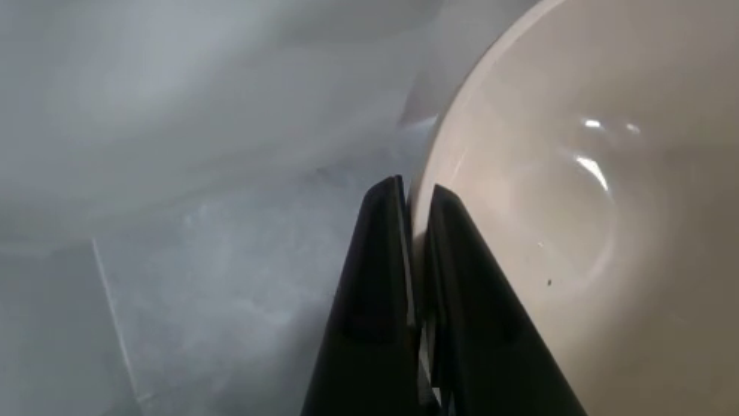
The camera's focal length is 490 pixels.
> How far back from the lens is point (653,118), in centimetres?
15.9 cm
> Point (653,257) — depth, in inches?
6.6 in
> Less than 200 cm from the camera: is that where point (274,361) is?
yes
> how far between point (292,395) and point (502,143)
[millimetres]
656 mm
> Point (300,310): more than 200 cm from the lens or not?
no
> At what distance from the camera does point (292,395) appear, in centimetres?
71.4 cm
